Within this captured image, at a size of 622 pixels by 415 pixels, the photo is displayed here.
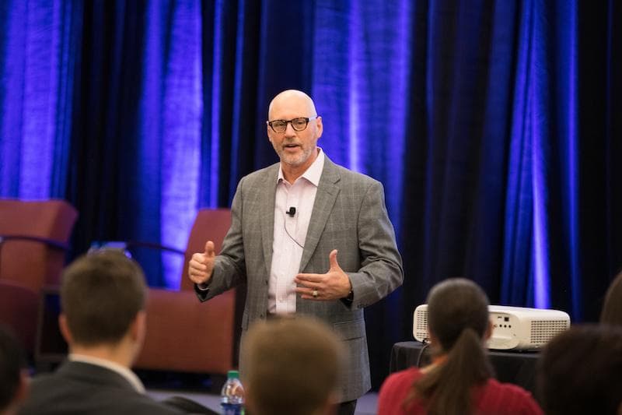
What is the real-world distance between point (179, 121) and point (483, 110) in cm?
309

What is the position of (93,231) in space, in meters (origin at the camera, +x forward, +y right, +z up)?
(12.25, -1.52, -0.17)

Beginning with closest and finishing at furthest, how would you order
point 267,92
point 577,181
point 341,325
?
point 341,325
point 577,181
point 267,92

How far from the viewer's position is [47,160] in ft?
41.0

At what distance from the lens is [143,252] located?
40.0ft

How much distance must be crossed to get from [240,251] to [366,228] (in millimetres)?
536

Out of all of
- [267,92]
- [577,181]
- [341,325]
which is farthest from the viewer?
[267,92]

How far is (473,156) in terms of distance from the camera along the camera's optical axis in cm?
979

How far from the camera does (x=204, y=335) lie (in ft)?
33.2

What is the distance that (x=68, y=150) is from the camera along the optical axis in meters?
12.4

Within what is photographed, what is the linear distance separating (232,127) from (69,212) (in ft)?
3.97

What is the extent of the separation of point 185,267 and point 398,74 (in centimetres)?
176

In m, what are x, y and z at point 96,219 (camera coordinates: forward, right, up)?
(12.28, -1.51, -0.09)

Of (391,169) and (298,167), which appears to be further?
(391,169)

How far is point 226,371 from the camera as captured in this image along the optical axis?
10.0 m

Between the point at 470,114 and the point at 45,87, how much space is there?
3982mm

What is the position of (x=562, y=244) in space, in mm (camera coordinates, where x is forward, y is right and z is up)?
(9367, 1349, -200)

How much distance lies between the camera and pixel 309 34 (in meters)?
11.2

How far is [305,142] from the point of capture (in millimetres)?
5852

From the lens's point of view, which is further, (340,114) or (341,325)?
(340,114)

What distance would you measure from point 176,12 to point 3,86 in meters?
1.43

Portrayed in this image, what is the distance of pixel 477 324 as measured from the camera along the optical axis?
3.73m
